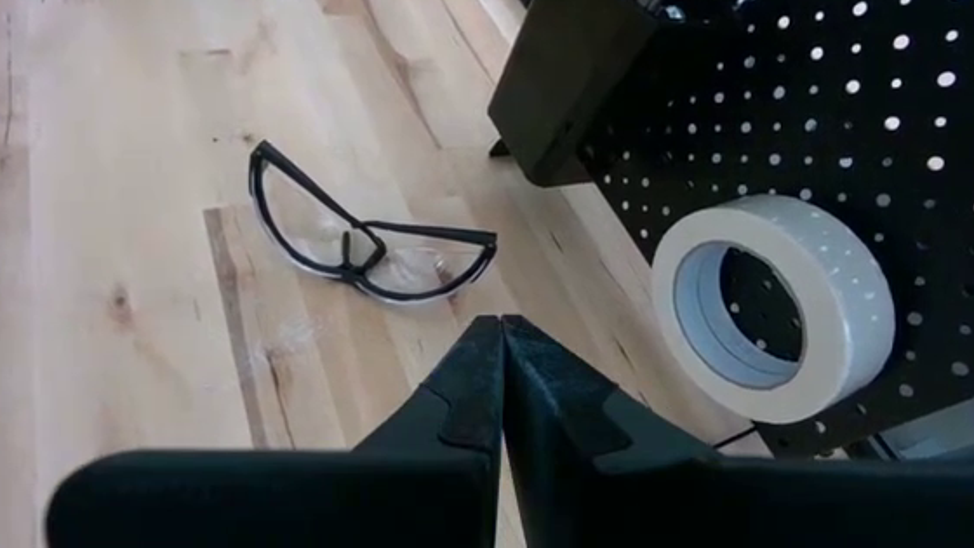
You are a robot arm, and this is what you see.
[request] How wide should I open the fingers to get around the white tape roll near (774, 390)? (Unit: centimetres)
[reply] Just about 11 cm.
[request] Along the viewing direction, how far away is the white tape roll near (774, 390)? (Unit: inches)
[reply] 11 in or so.
